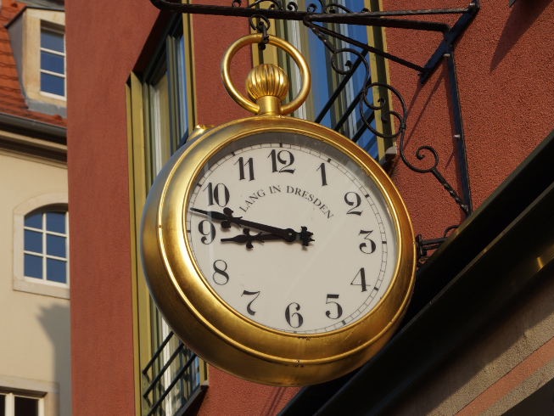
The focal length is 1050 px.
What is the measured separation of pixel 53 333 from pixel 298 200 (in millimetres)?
13074

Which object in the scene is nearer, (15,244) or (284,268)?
(284,268)

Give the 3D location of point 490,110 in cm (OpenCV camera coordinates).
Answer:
(89, -40, 439)

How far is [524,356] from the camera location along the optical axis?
154 inches

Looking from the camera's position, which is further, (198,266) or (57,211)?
(57,211)

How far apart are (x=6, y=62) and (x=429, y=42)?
47.9 ft

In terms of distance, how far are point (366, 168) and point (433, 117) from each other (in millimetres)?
877

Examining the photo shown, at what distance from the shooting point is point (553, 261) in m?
3.78

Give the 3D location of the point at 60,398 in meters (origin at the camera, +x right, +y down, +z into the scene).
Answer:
(-3.28, 2.89, 15.90)

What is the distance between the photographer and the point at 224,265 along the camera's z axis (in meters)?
3.76

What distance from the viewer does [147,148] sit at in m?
9.20

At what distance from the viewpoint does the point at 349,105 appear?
5988 millimetres

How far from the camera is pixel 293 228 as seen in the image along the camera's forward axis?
12.7ft

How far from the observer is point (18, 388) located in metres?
15.6

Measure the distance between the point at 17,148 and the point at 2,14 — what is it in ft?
11.1

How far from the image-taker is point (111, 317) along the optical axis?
927cm

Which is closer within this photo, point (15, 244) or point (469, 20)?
point (469, 20)

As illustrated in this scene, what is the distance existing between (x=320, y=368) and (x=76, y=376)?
6737 millimetres

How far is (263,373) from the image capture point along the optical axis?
12.0ft

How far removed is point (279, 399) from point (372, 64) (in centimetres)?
200

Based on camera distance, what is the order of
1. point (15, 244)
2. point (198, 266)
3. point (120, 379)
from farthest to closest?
point (15, 244) → point (120, 379) → point (198, 266)

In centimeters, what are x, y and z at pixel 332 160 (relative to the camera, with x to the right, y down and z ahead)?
(22, -19, 408)

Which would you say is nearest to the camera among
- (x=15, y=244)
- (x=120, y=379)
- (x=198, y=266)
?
(x=198, y=266)
